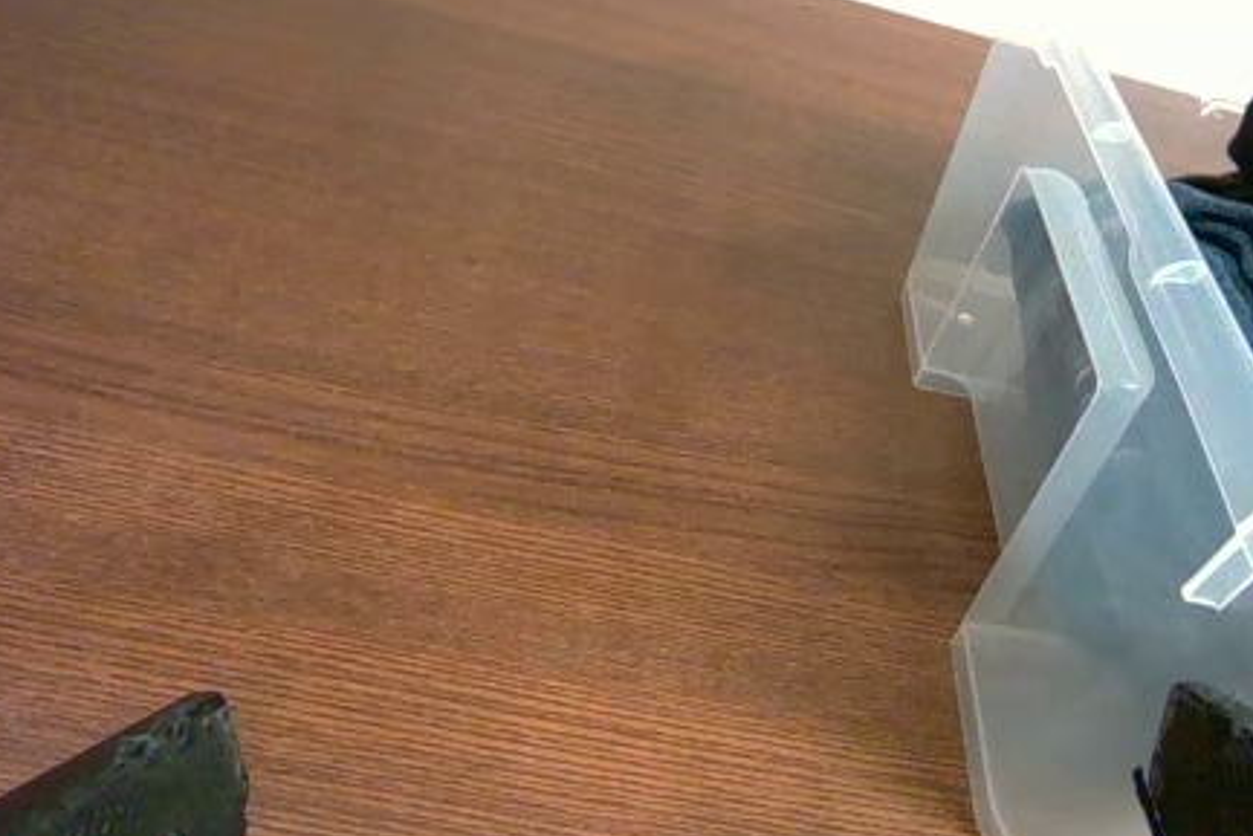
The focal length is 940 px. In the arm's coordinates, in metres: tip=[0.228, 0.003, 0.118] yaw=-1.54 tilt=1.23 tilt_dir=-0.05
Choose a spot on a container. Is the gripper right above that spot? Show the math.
Container: at (1176, 577)
Where the gripper would land: below the picture
Offset right in the picture: about 0.101 m
Offset up in the picture: about 0.059 m
Picture right, in the arm's axes = (cos(yaw), sin(yaw)) = (cos(-1.54), sin(-1.54)) = (0.031, -1.000)
Picture up, in the arm's axes = (-sin(yaw), cos(yaw)) = (1.000, 0.031)
Move = offset right * picture right + offset up * picture up = 0.101 * (0.031, -1.000) + 0.059 * (1.000, 0.031) = (0.062, -0.099) m
Target = tip + move = (0.228, 0.003) + (0.062, -0.099) = (0.290, -0.096) m
Distance to move = sqrt(0.062^2 + (-0.099)^2) = 0.117 m
Lined up (within 0.02 m)? 0.117 >= 0.02, so no
